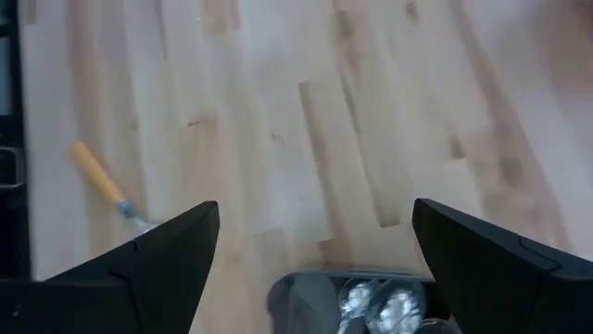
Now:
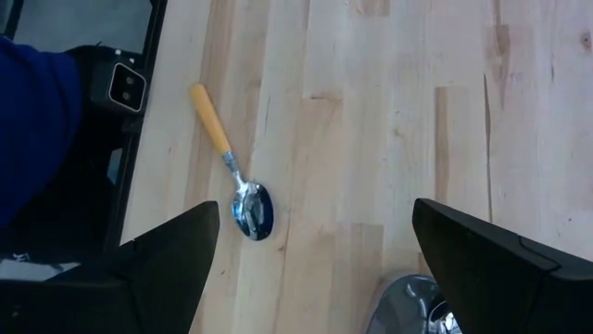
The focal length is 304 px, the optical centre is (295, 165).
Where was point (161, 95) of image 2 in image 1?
[42, 161]
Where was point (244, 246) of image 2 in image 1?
hidden
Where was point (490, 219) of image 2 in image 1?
[373, 192]
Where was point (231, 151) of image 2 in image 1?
[126, 198]
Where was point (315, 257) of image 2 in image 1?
[229, 277]
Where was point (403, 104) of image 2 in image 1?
[273, 107]
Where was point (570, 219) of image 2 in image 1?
[436, 172]
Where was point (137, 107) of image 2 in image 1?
[14, 181]
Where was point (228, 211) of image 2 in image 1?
hidden
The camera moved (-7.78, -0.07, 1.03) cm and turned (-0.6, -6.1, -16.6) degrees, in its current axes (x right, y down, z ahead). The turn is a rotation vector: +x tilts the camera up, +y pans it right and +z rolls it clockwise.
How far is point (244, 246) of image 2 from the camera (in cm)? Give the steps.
Match in image 1: hidden, so can't triangulate
Estimated depth ~ 29.8 cm
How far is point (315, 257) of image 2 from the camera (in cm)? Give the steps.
Match in image 1: (229, 277)
Lens distortion: small
Corrected for the turn = (229, 277) rotated by (0.6, 6.1, 16.6) degrees = (234, 253)
Disparity in x = 234 - 315 = -81 px
Pixels from centre = 234 - 295 = -61 px
Depth = (focal length * move right - pixels from centre * move ahead) / disparity = (304 * (-7.78) - (-61) * 1.03) / (-81) = (-2365.12 - (-62.83)) / (-81) = -2302.29 / (-81) = 28.4 cm
